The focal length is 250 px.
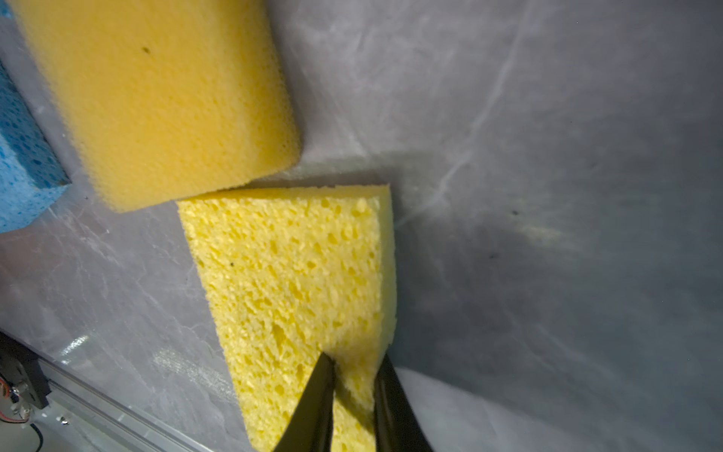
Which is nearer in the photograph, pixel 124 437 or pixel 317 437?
pixel 317 437

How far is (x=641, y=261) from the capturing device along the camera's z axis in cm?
6.5

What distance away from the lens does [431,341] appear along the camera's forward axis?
93 millimetres

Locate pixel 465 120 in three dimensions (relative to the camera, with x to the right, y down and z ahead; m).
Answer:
(0.030, -0.025, 0.068)

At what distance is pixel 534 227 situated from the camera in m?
0.07

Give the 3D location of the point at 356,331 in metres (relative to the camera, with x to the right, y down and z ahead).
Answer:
(0.001, 0.033, 0.080)

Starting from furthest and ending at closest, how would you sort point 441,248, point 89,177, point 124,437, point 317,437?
point 124,437, point 89,177, point 441,248, point 317,437

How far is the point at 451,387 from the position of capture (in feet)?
0.32

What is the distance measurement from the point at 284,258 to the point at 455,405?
0.09m

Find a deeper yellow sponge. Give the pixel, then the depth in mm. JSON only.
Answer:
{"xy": [156, 98], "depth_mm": 77}

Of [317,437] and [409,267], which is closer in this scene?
[317,437]

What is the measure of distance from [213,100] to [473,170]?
75 millimetres

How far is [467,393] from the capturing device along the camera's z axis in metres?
0.10

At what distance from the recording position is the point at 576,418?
84 millimetres

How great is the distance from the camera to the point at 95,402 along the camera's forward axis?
228 mm

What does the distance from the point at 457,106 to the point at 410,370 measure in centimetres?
9.0

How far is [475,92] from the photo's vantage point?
6.6 centimetres

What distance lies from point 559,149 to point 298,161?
7.4 cm
